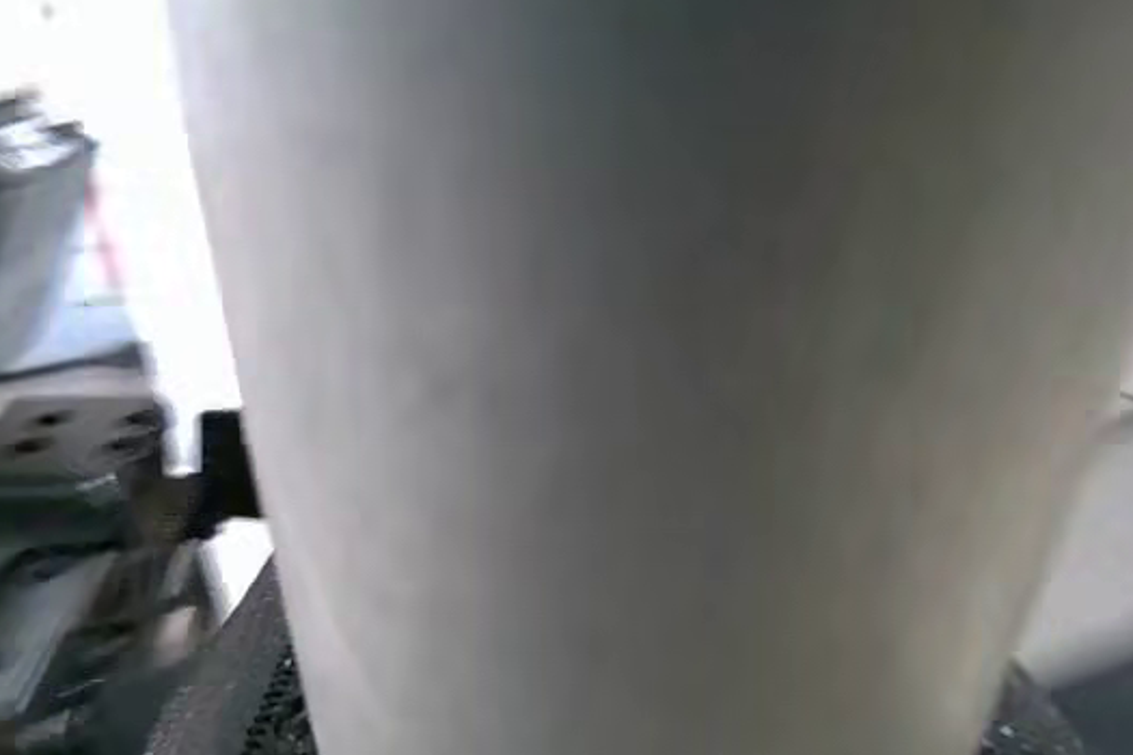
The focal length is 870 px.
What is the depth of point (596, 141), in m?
0.038
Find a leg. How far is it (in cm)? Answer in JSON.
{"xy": [650, 389], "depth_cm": 4.2}
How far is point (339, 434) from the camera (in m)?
0.049
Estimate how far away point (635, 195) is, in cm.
3.9
